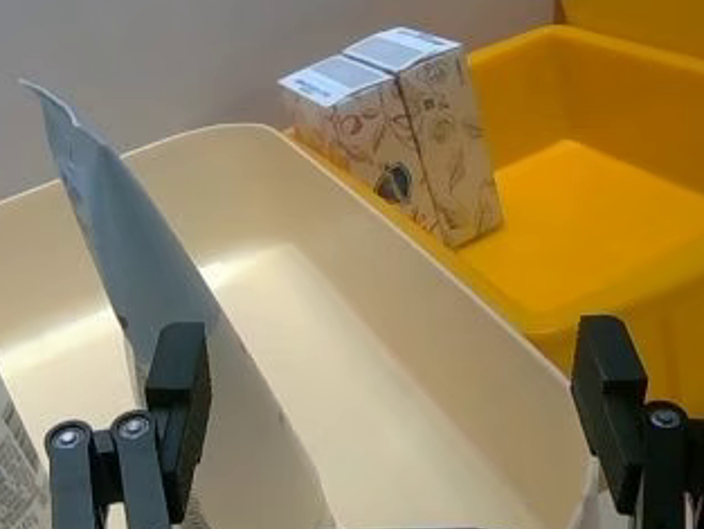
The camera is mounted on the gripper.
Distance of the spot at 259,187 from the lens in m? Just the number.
0.475
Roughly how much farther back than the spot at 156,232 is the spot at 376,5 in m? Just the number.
0.273
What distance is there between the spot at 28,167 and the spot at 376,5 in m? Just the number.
0.205
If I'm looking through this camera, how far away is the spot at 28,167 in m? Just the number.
0.454
